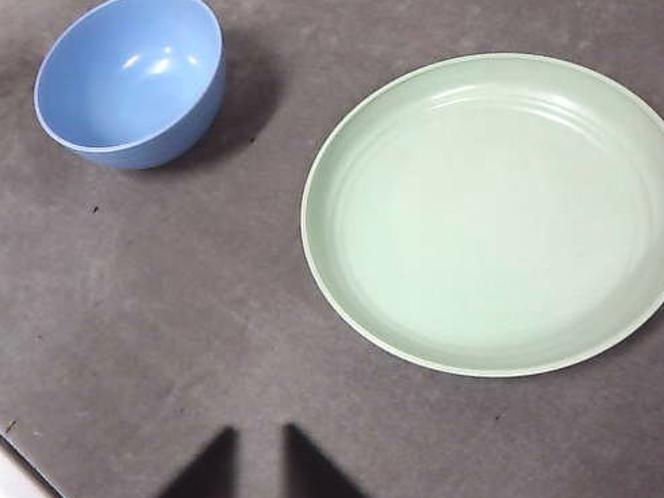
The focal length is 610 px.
After spinning the image half a turn, is the blue bowl at (129, 89) on the right-hand side?
Yes
Which way should the blue bowl at (129, 89) be pushed to move it toward the middle of the photo, right or left?
Right
